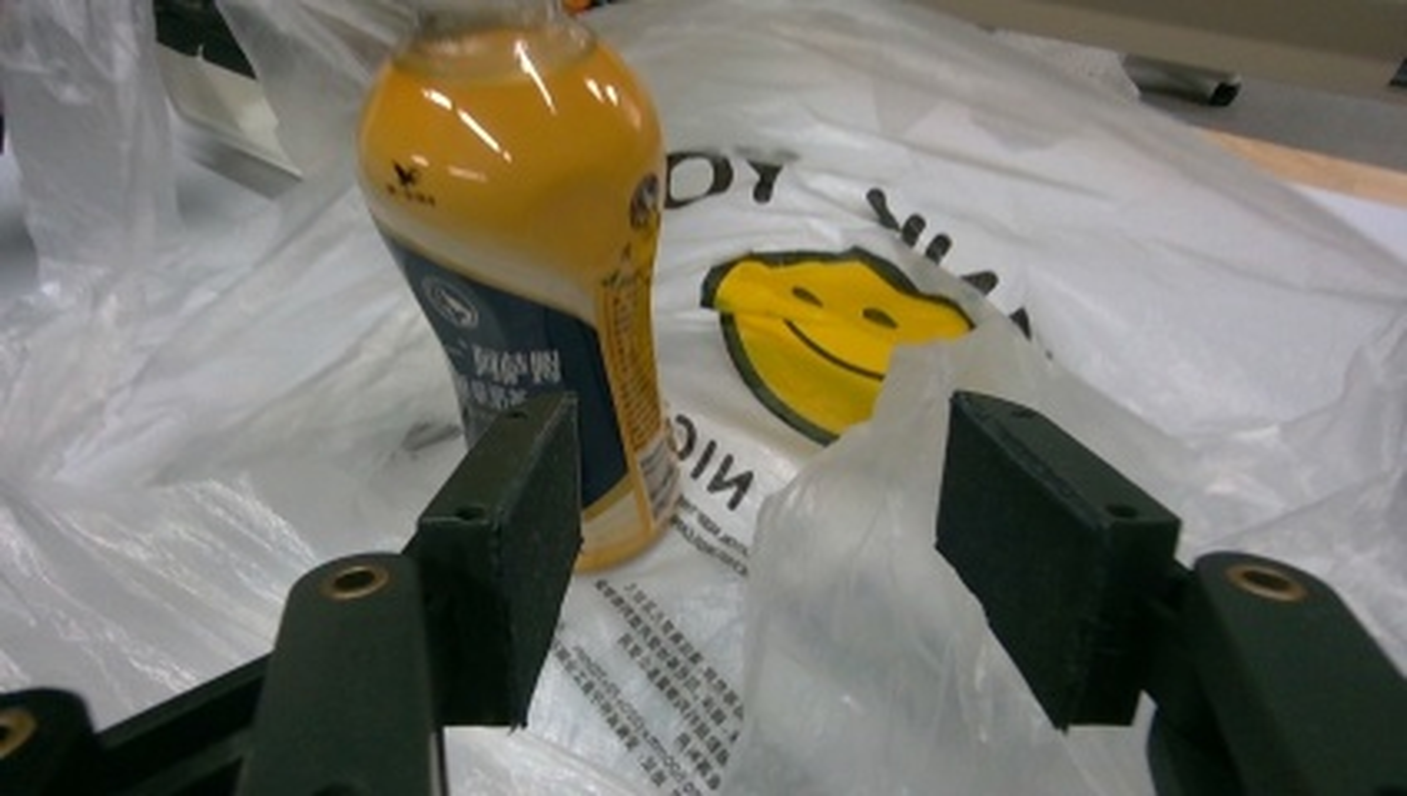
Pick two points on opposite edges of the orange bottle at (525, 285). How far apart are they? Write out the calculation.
Actual size ≈ 5.3 cm
Edges: (431, 326), (660, 228)
Size in the image = √((660 − 431)² + (326 − 228)²) = 249 px
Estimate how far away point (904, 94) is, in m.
0.186
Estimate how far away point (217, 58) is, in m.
0.312
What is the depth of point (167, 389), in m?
0.203
